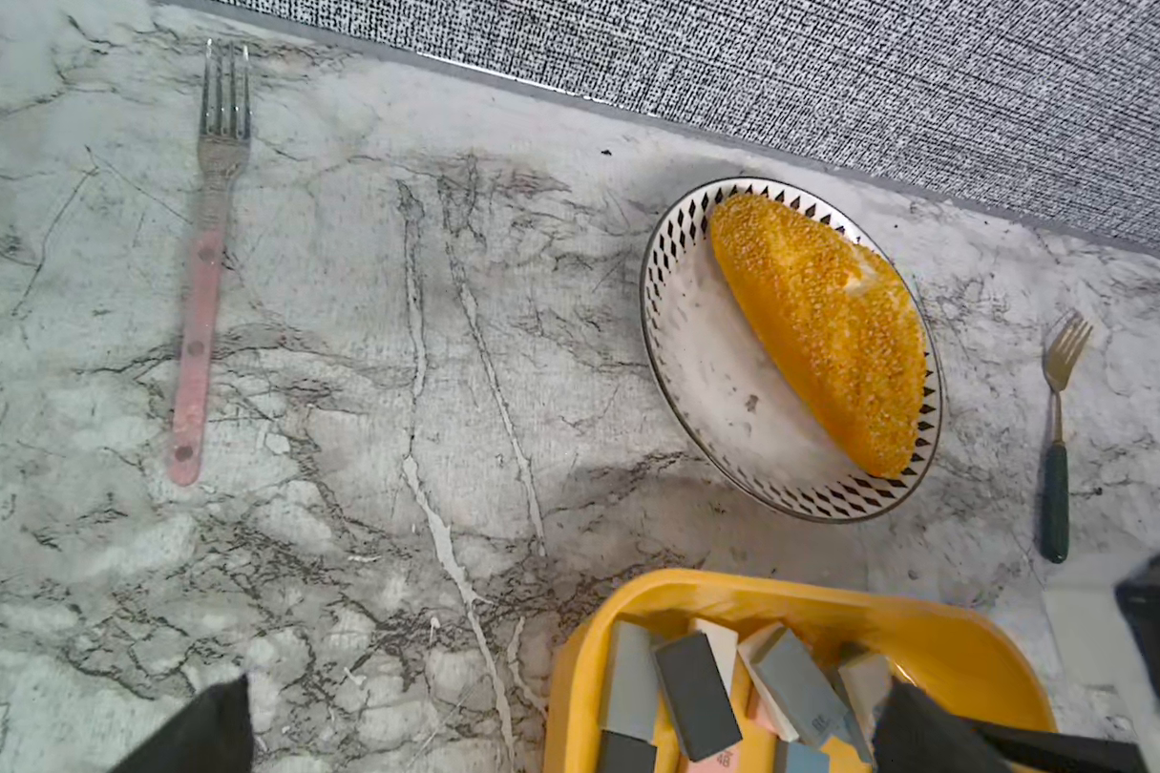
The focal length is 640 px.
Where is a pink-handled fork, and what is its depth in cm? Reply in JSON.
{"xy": [220, 114], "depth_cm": 33.7}
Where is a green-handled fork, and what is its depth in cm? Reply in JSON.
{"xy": [1073, 337], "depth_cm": 50.3}
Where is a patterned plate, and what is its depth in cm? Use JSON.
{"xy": [742, 413], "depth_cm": 36.8}
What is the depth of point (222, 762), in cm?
8.7
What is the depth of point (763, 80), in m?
0.450
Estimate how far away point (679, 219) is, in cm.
37.3
